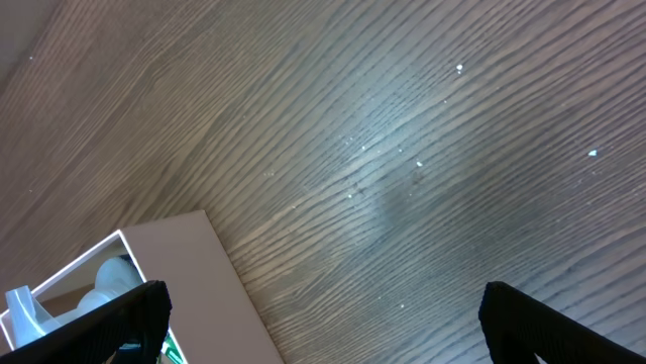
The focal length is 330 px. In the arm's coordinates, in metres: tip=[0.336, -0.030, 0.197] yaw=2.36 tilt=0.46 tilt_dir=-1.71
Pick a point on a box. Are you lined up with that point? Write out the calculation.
Box: at (218, 334)
Going straight down, the gripper lands at: (387, 205)
Gap right in the picture ≈ -0.138 m
Gap up in the picture ≈ -0.112 m
Picture right, in the arm's axes = (cos(yaw), sin(yaw)) = (cos(2.36), sin(2.36)) = (-0.710, 0.704)
Picture up, in the arm's axes = (-sin(yaw), cos(yaw)) = (-0.704, -0.710)
Move = gap right × picture right + gap up × picture up = -0.138 × (-0.710, 0.704) + (-0.112) × (-0.704, -0.710) = (0.177, -0.018) m
Goal = tip + move = (0.336, -0.030) + (0.177, -0.018) = (0.513, -0.048) m
Length of the move = √(0.177² + (-0.018)²) = 0.178 m
Lined up (within 0.02 m)? 0.178 ≥ 0.02, so no
